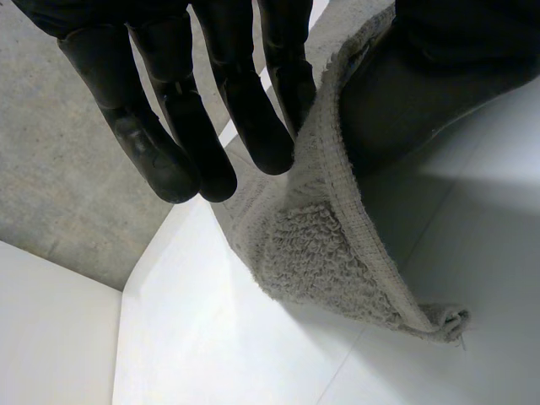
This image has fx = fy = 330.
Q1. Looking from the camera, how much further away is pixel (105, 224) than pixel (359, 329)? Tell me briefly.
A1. Relative to pixel (359, 329), pixel (105, 224) is further back by 45.9 cm.

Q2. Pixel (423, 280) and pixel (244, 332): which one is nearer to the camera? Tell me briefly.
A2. Of pixel (423, 280) and pixel (244, 332), the lower depth value goes to pixel (423, 280).

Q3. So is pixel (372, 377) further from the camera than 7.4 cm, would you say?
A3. yes

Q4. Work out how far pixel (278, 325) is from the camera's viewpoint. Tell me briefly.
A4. Pixel (278, 325) lies at roughly 18.5 cm from the camera.

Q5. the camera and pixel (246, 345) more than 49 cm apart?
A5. no

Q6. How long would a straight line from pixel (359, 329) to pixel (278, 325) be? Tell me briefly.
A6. Pixel (359, 329) and pixel (278, 325) sit about 5.8 cm from each other.

